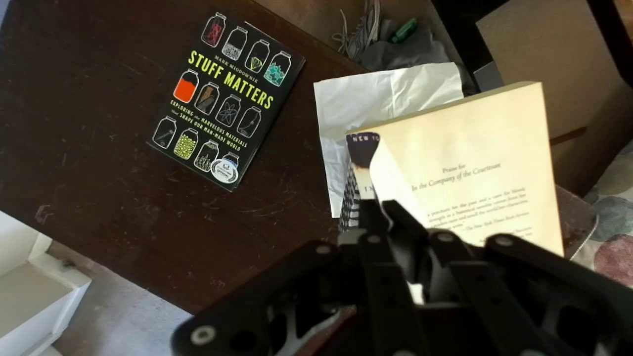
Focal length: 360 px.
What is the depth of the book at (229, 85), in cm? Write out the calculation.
True size ≈ 22.5 cm
Endpoints: (186, 166), (260, 30)
Size in the image = √((260 − 186)² + (166 − 30)²) = 155 px
Distance from the camera = focal length × true size ÷ size in the image = 360 × 22.5 ÷ 155 = 52.3 cm
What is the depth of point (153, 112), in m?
0.550
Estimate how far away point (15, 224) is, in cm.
124.6
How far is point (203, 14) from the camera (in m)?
0.516
